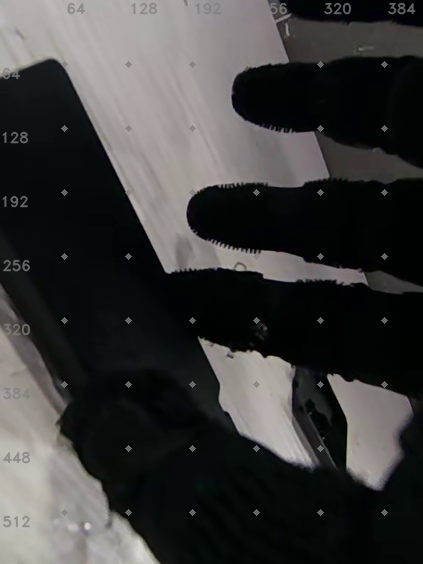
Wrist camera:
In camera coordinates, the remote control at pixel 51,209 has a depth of 0.101 meters.
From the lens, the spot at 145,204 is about 0.146 meters away.
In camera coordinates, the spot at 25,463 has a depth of 0.091 meters.
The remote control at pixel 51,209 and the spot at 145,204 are 0.048 meters apart.
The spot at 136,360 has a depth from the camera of 0.116 meters.
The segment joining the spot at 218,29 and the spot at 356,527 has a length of 0.241 meters.
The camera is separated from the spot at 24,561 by 0.087 meters.
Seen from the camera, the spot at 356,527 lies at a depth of 0.057 meters.
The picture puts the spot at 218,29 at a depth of 0.242 meters.
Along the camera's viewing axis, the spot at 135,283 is 0.122 meters out.
